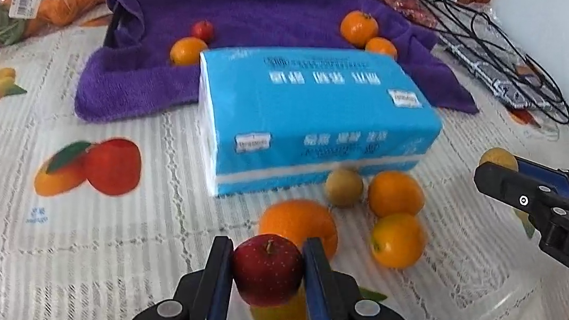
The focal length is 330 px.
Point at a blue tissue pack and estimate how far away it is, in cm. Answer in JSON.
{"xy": [315, 113], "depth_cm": 17.8}
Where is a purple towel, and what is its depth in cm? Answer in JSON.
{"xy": [272, 17], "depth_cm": 36.9}
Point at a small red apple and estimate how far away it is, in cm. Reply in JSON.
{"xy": [268, 269], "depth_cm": 9.7}
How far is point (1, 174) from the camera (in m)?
0.184
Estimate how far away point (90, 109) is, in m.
0.222
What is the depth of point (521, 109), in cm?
33.9
